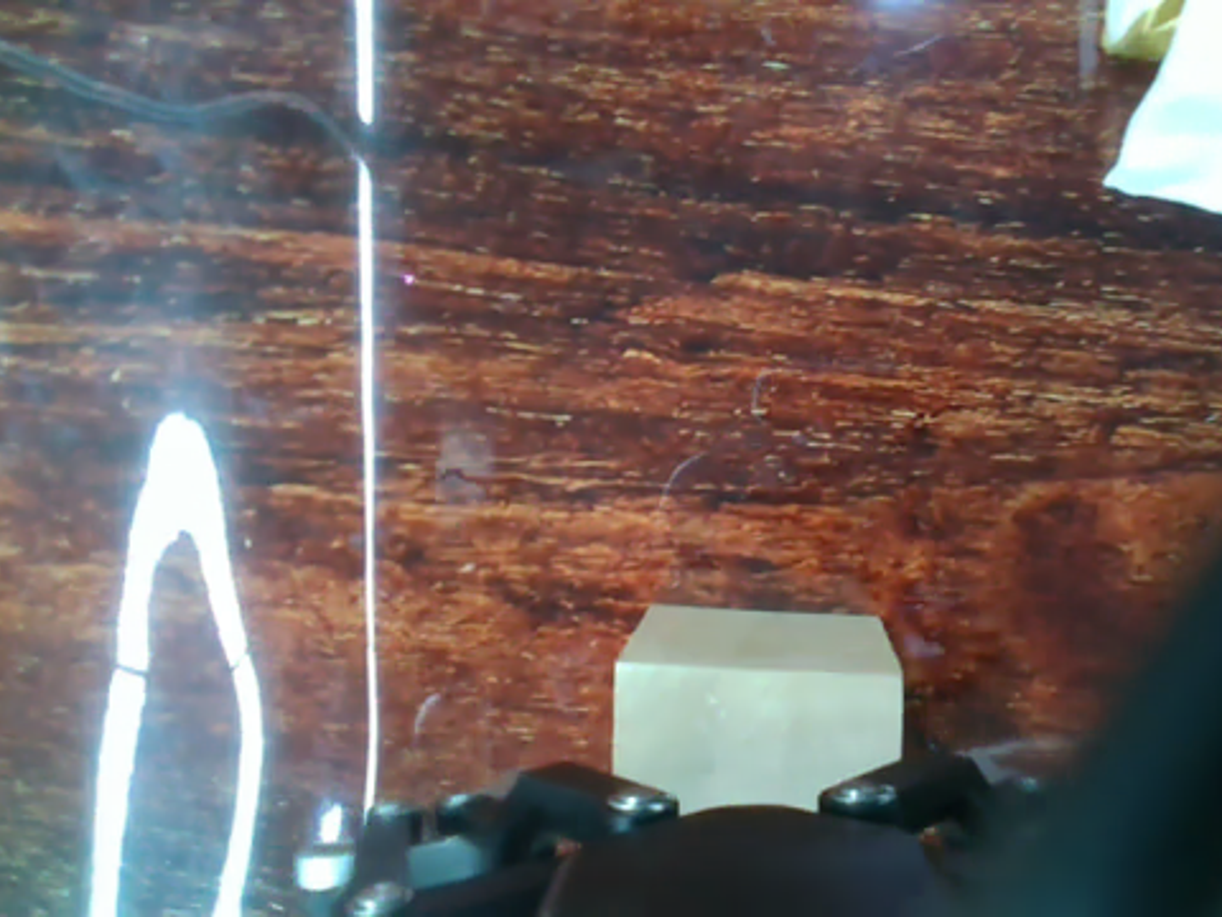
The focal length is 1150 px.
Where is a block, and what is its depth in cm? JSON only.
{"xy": [757, 691], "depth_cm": 22.0}
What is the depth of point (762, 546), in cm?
28.3
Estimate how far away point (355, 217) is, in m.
0.278
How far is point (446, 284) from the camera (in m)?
0.279
